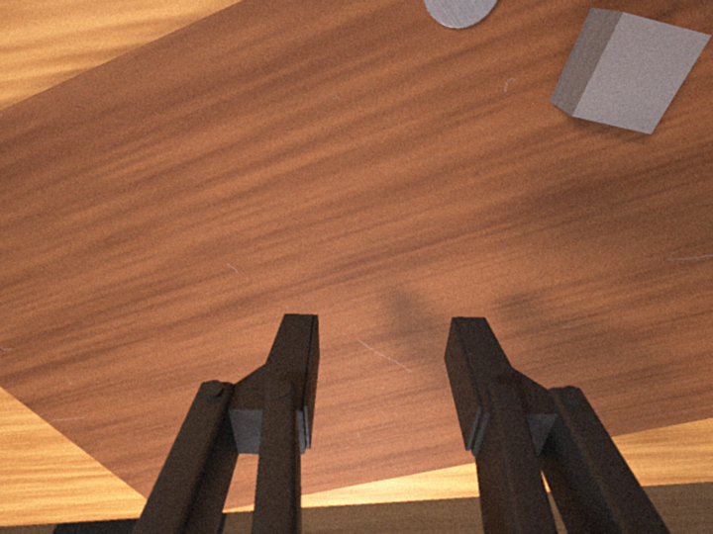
camera to pixel (689, 344) longer than camera to the block at (626, 69)?
yes
camera to pixel (336, 275) longer than camera to pixel (684, 365)?
no
camera to pixel (704, 247) longer than camera to pixel (469, 455)?
no
camera to pixel (231, 311) longer than camera to pixel (246, 64)?
yes
Measure how far the block at (626, 69) and pixel (246, 64) are from each other. (Unit: cm) Tell me briefly.
Close to 10.8 cm.
